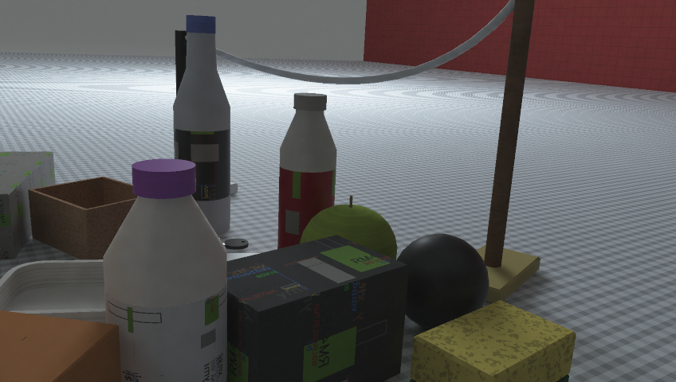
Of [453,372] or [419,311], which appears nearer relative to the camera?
[453,372]

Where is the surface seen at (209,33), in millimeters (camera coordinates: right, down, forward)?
(-132, -162, 601)

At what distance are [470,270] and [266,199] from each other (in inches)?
16.45

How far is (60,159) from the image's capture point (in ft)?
3.16

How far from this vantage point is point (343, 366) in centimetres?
35.1

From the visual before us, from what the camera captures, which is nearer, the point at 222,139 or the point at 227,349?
the point at 227,349

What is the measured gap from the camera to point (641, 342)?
450 mm

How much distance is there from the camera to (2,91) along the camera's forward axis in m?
1.85

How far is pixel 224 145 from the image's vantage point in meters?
0.63

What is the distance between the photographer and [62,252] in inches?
22.49

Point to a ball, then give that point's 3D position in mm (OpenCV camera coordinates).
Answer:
(443, 279), at (75, 63, 417)

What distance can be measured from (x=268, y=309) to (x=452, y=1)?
4.91 m

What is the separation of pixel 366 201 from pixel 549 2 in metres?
3.80

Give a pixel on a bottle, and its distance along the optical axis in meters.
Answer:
[167, 281], 0.270 meters

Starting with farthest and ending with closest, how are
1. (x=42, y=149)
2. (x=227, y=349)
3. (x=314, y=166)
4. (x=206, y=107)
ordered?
(x=42, y=149) → (x=206, y=107) → (x=314, y=166) → (x=227, y=349)

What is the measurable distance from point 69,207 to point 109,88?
5.556 feet

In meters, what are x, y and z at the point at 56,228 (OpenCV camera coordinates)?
(-0.276, 0.037, 0.573)

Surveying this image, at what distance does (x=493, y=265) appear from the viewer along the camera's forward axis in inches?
21.51

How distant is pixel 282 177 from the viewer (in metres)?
0.54
